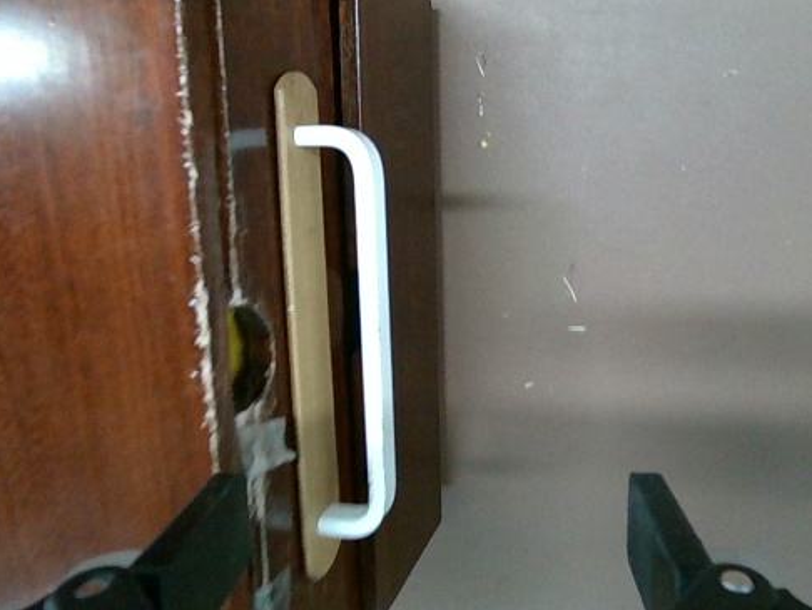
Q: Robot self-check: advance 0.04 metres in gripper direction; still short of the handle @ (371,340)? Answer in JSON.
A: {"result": true}
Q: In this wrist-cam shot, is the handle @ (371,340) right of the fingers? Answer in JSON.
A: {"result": false}
